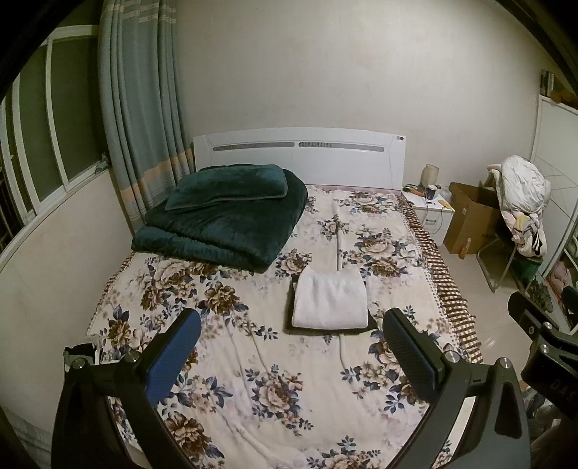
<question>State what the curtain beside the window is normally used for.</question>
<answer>It is used to block light and give privacy.</answer>
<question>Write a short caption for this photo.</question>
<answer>A bedroom with a flower-patterned bed, seen from a robot's gripper camera.</answer>
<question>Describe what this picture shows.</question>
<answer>A bed with a floral sheet stands in a bedroom, with a folded dark green blanket and pillow near its headboard, a folded white cloth in the middle, and black gripper parts at the photo's edges.</answer>
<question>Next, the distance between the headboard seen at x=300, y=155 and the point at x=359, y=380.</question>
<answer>about 1.543 m</answer>
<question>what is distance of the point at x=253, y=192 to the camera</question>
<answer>about 1.111 m</answer>
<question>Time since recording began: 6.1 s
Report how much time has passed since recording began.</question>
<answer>6.1 s have passed since recording began.</answer>
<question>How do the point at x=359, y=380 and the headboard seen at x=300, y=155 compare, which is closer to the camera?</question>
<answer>the point at x=359, y=380</answer>
